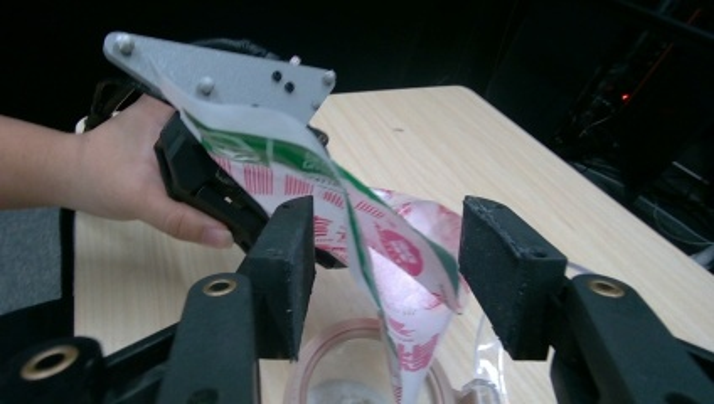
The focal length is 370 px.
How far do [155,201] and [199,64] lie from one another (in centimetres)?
9.3

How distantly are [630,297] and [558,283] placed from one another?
1.1cm

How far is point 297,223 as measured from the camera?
0.09 meters

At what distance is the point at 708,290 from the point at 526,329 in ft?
1.57

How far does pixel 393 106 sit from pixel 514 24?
1124mm

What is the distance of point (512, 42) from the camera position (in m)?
1.43

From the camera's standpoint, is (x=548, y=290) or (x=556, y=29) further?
(x=556, y=29)

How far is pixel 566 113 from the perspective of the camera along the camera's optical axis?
1.53m

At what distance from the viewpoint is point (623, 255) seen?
411 millimetres

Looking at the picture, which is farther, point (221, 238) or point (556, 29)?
point (556, 29)

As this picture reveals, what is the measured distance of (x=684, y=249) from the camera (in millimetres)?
1444

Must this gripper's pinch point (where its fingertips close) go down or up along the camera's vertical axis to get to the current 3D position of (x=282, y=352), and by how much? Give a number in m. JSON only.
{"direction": "down", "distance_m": 0.025}

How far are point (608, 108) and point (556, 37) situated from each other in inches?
23.79

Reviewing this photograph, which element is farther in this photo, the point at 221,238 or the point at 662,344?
the point at 221,238

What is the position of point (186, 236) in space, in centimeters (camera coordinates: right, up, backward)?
(-9.2, -1.9, -19.8)

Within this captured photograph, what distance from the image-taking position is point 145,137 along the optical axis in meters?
0.20

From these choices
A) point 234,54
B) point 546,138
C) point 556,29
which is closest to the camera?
point 234,54

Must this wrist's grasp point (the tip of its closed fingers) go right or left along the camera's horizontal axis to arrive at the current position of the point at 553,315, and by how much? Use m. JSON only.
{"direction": "right", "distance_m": 0.028}

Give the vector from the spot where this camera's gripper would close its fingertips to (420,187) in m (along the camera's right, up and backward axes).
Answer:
(0.066, 0.023, -0.319)

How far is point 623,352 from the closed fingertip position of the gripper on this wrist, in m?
0.07

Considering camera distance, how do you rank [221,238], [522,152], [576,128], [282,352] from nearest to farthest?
[282,352]
[221,238]
[522,152]
[576,128]

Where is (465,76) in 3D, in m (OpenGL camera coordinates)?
(0.474, 0.544, -1.587)

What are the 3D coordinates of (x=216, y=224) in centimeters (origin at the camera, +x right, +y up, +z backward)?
(-7.6, -1.3, -19.8)

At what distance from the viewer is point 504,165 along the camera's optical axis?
50.2 centimetres

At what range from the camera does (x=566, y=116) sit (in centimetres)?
157.5

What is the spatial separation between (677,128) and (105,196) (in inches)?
70.19

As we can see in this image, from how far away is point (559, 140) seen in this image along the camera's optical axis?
5.519 ft
